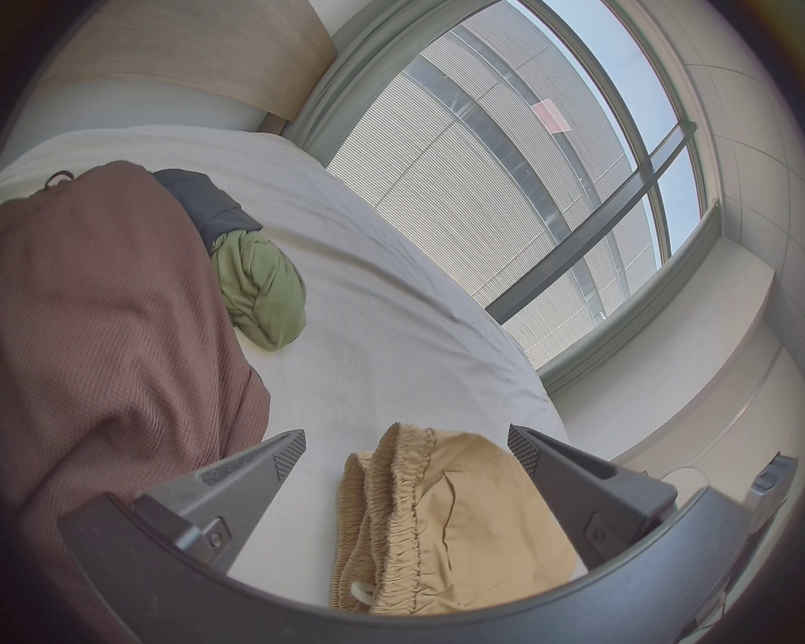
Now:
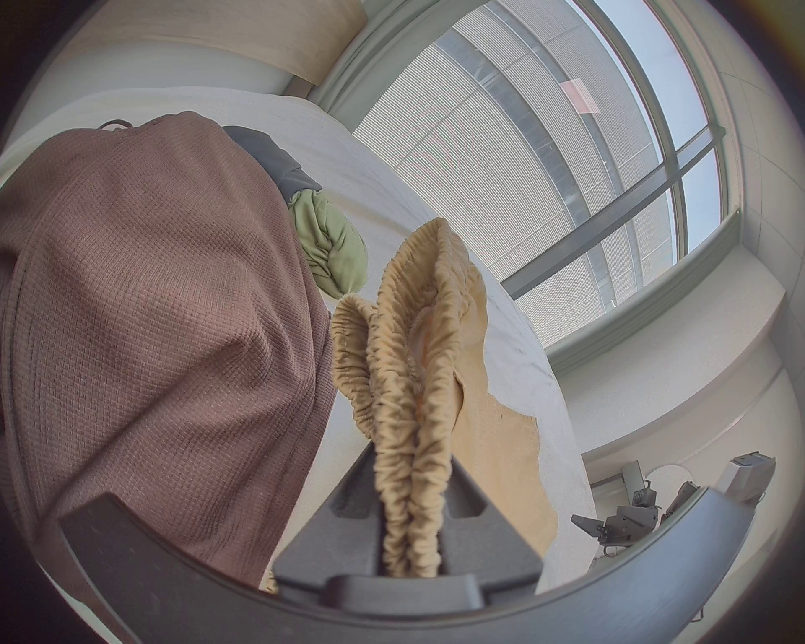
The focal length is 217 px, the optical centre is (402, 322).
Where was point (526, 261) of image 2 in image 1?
[511, 284]
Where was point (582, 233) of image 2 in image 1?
[564, 250]
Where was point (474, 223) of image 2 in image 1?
[454, 250]
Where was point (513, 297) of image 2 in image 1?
[501, 321]
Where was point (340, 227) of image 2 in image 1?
[268, 270]
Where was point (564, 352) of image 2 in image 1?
[557, 371]
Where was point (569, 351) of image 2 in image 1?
[563, 370]
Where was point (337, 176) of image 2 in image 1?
[295, 212]
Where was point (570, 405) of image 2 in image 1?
[569, 426]
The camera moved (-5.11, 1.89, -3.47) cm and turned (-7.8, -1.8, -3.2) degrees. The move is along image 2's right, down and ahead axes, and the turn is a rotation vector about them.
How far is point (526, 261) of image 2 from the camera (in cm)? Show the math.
Match in image 1: (511, 284)
Lens distortion: too large to triangulate
Depth by eye ≈ 134.2 cm
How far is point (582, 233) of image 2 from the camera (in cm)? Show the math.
Match in image 1: (564, 250)
Lens distortion: too large to triangulate
Depth by eye ≈ 109.8 cm
